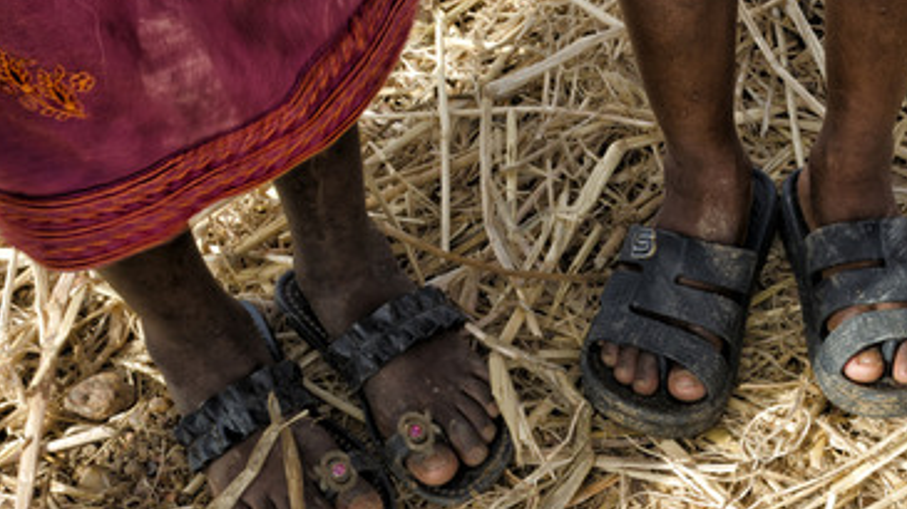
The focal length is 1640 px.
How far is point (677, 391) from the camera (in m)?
0.886
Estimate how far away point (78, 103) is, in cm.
67.9
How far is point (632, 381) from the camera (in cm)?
89.0
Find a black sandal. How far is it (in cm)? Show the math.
Pixel: (679, 319)
Endpoints: (619, 423), (759, 172)
Size in pixels = sqrt((759 - 619)^2 + (423 - 172)^2) = 287 px
True size ≈ 15.8 cm
Depth = focal length * true size / size in pixels = 1640 * 15.8 / 287 = 90.3 cm
